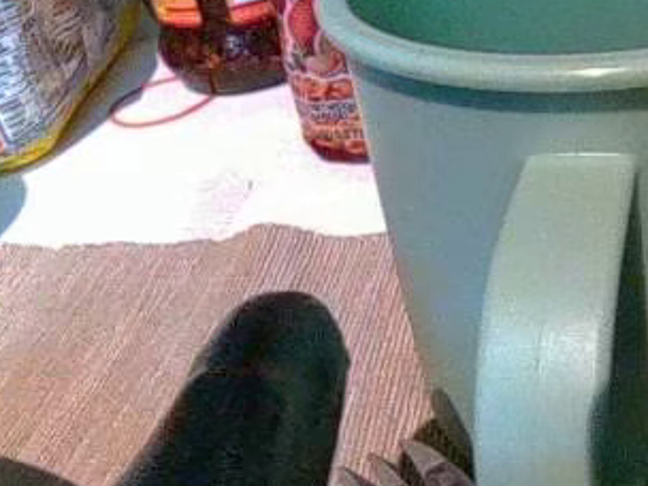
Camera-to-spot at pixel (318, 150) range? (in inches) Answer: 9.8 inches
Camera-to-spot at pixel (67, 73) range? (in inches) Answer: 12.0 inches
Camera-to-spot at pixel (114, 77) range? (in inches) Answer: 13.6 inches
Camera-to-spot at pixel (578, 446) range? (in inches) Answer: 2.8 inches
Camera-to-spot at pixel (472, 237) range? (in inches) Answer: 4.2 inches
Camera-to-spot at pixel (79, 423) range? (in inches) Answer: 7.1 inches
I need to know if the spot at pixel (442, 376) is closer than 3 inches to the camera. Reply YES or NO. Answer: NO
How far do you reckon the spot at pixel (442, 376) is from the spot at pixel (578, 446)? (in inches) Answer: 2.6 inches
